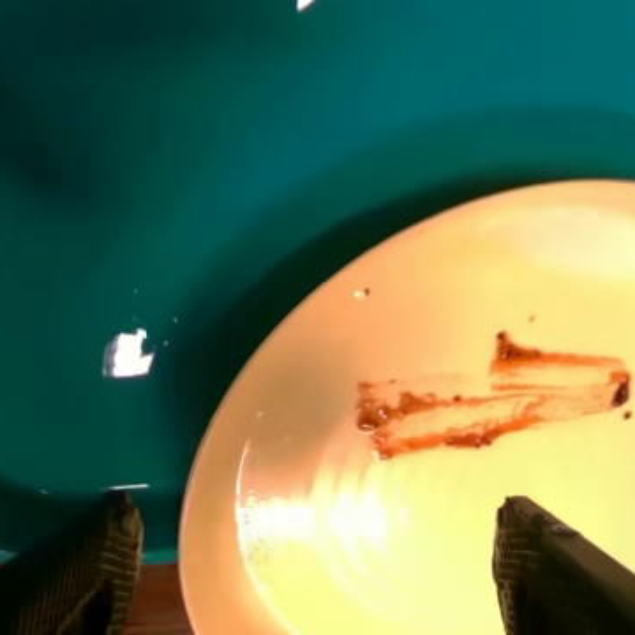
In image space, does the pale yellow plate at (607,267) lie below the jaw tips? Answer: No
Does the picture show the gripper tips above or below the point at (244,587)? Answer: Above
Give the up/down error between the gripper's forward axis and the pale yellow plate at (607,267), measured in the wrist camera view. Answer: Up: 20 millimetres
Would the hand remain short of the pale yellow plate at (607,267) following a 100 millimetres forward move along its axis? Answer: No
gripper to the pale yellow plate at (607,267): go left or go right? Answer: Right
